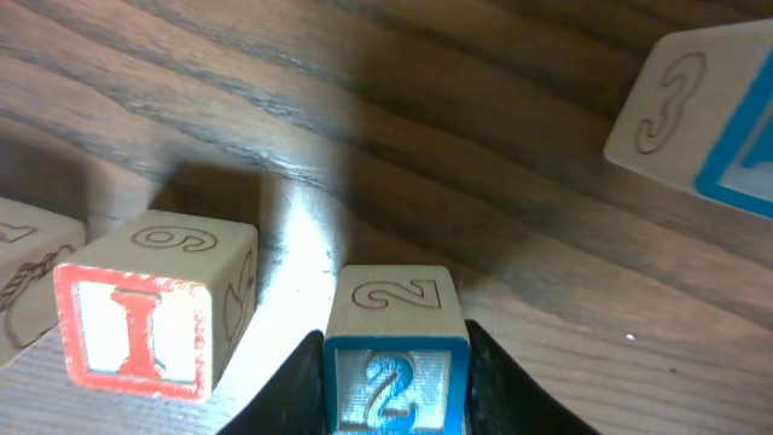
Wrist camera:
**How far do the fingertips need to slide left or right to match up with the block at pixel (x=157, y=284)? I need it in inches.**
left: 1.7 in

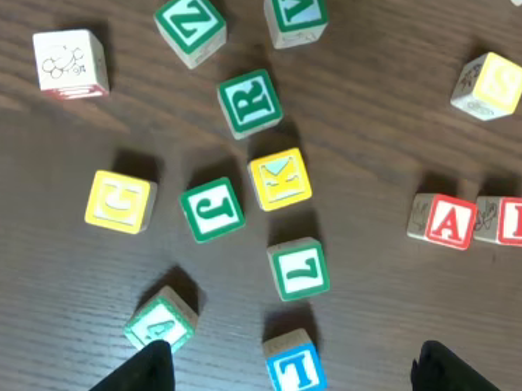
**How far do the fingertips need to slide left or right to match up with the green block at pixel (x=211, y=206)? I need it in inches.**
left: 1.8 in

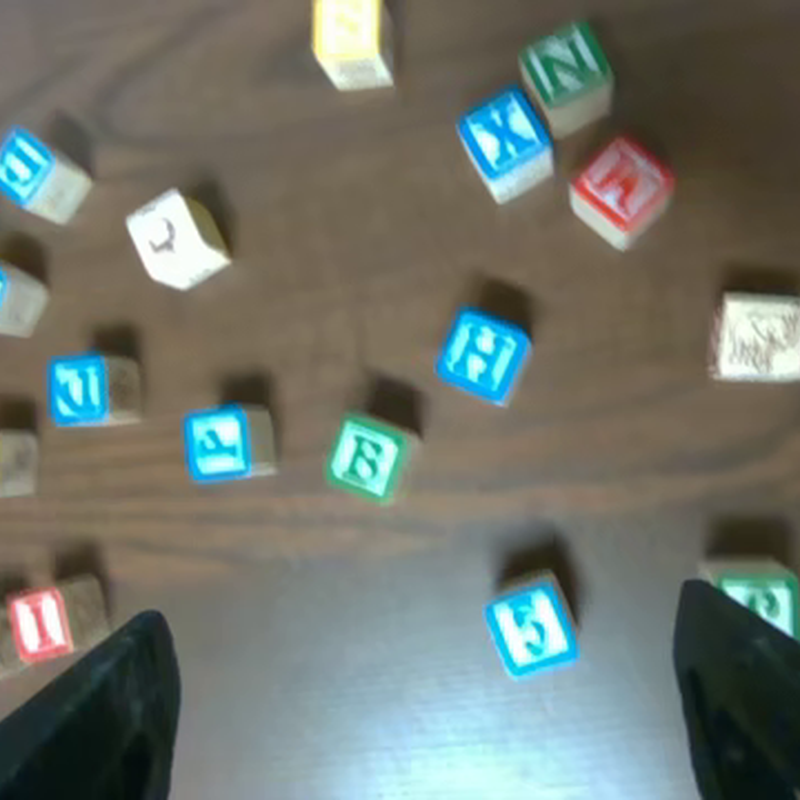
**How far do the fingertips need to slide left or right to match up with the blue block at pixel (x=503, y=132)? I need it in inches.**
right: 1.6 in

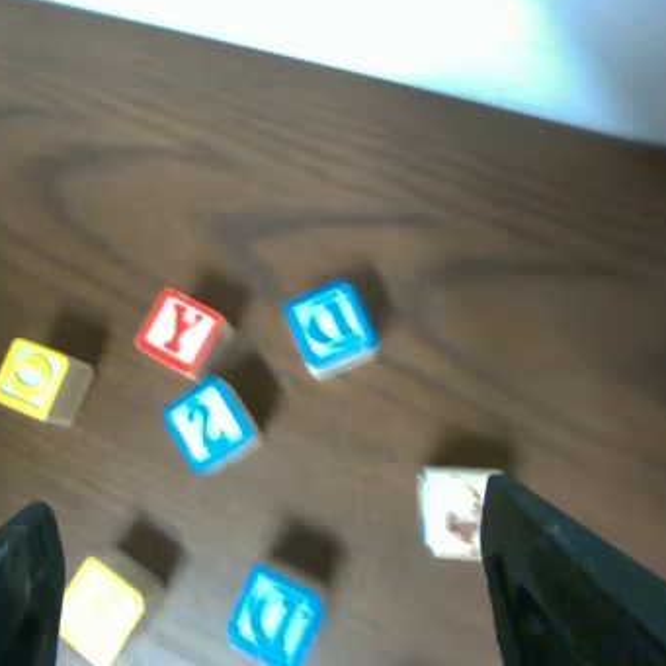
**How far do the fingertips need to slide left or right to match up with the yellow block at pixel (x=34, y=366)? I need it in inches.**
left: 3.8 in

